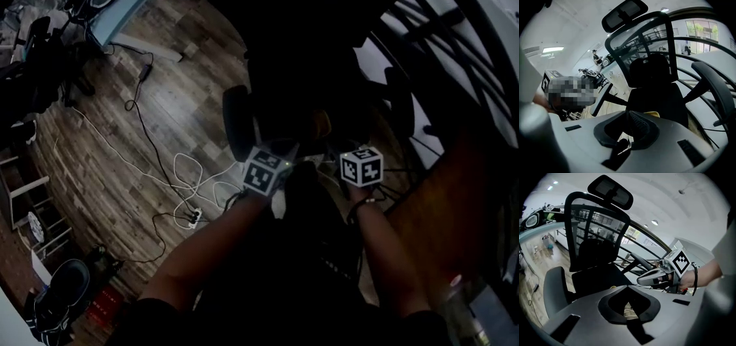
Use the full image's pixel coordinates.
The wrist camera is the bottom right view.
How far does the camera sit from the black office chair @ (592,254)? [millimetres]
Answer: 361 mm.
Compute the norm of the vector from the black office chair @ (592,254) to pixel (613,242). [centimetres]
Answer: 21.6 cm.
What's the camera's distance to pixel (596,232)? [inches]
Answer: 11.8 in.
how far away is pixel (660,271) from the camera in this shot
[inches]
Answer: 6.2 in.
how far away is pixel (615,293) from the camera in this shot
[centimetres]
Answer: 6.6 cm.
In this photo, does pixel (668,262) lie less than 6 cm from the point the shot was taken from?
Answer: No.
